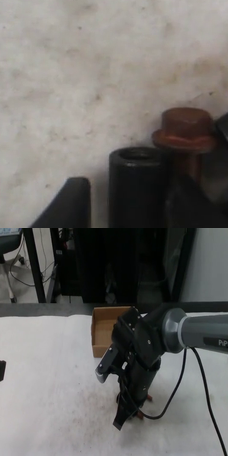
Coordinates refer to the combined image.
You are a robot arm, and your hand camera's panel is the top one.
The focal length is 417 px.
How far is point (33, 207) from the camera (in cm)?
13.4
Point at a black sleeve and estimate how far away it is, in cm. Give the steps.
Location: (137, 225)
Endpoints: (108, 210), (163, 212)
Span in the image = sqrt((163 - 108)^2 + (212 - 210)^2) = 55 px
Physical span: about 1.6 cm
Depth = focal length * physical span / span in the image = 417 * 1.6 / 55 = 12.1 cm
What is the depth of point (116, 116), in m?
0.130
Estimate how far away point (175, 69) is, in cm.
12.8
